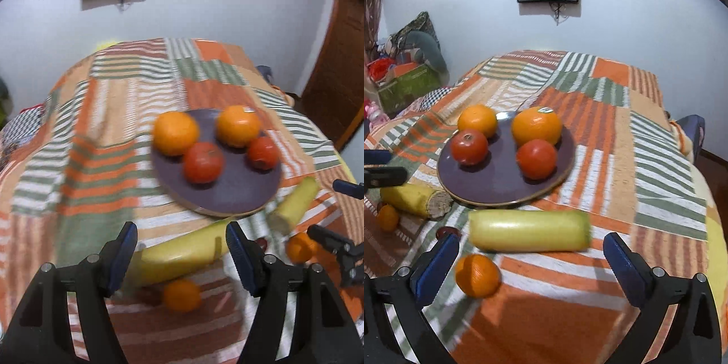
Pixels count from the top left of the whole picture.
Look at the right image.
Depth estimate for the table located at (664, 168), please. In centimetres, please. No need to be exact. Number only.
23
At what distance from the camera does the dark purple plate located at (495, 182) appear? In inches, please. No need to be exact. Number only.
8
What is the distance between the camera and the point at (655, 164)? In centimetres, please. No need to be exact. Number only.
24
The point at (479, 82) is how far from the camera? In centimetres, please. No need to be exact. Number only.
39
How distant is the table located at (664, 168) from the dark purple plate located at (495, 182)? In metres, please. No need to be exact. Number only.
0.25
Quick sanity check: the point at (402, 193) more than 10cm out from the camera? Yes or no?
yes
